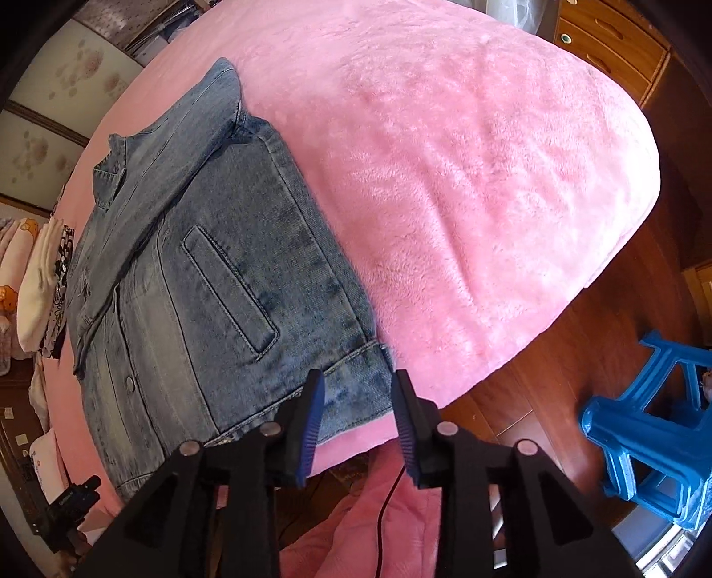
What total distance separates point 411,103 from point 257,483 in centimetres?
23.2

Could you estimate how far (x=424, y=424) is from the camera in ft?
0.26

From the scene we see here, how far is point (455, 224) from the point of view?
0.15 meters

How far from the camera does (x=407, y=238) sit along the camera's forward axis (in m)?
0.16

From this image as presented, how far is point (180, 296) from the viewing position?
202 mm

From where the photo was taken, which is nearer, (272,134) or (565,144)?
(565,144)

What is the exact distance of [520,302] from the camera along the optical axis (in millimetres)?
155

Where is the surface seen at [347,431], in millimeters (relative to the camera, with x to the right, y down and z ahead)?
(-6, 79, 159)

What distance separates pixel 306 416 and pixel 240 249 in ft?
0.47

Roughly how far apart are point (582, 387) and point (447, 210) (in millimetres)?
702

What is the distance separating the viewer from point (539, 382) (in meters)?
0.55

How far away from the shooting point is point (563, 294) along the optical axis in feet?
0.52

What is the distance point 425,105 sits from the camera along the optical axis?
0.16 metres

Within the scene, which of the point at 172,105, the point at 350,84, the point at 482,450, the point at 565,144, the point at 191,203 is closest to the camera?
the point at 482,450

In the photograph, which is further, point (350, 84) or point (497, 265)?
point (350, 84)

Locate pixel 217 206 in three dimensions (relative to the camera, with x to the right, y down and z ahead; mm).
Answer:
(-118, -83, 197)

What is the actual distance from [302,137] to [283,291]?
125 millimetres

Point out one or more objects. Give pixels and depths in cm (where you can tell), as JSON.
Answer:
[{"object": "wooden dresser", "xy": [610, 40]}, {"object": "jacket", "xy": [213, 276], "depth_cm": 19.1}, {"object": "blue plastic stool", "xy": [654, 427]}, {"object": "blanket", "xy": [467, 177], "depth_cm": 14.8}, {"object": "wooden floor", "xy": [556, 378], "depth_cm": 54.1}]
